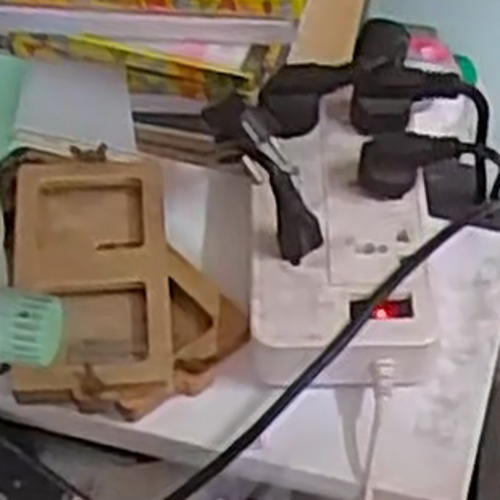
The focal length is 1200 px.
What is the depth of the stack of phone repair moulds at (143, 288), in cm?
66.5
